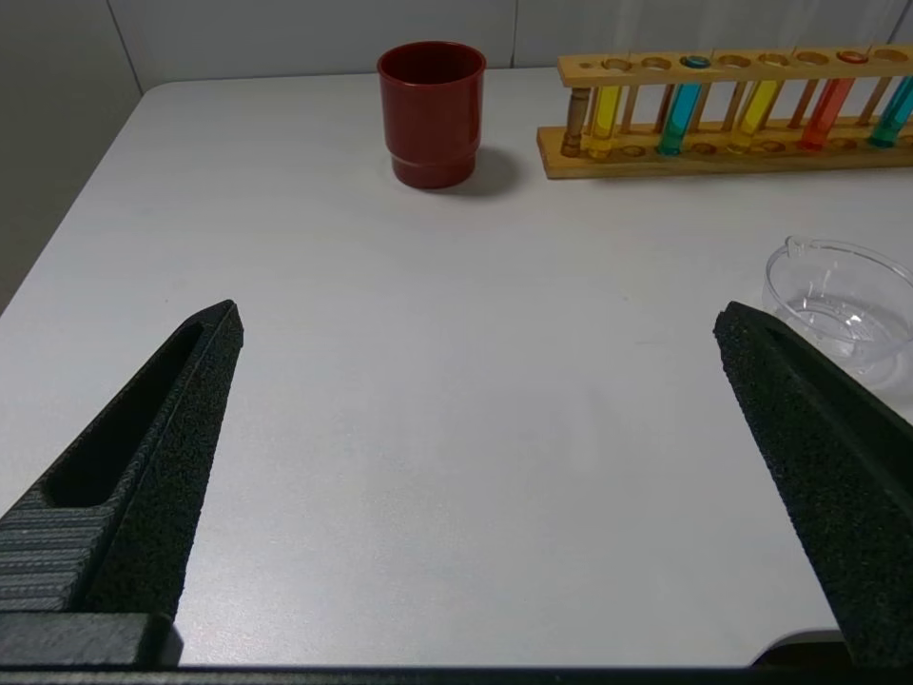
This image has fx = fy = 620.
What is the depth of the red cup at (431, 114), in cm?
49.2
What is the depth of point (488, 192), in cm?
48.3
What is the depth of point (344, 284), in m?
0.415
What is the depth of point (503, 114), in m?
0.566
